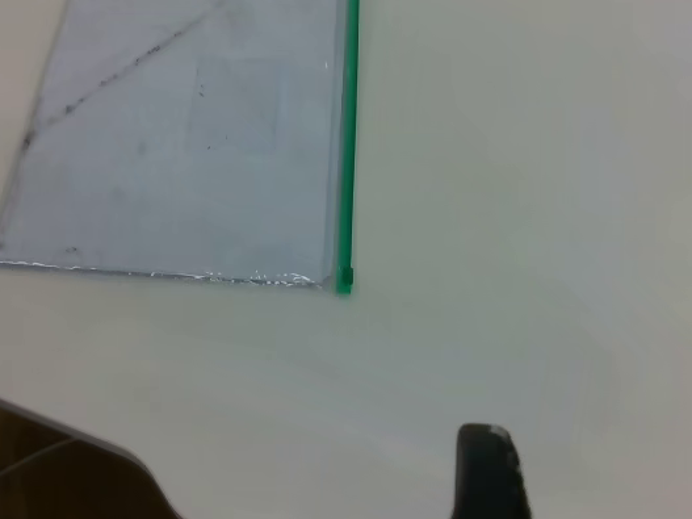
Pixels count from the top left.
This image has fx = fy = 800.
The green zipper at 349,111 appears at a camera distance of 612 millimeters.
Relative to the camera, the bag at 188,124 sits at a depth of 593 millimeters.
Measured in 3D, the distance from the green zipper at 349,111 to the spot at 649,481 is 332 millimeters.
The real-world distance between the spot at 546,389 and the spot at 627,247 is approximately 131 millimeters.
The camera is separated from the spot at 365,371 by 502 millimeters.
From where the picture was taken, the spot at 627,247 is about 566 millimeters away.
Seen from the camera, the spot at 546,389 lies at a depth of 505 millimeters.
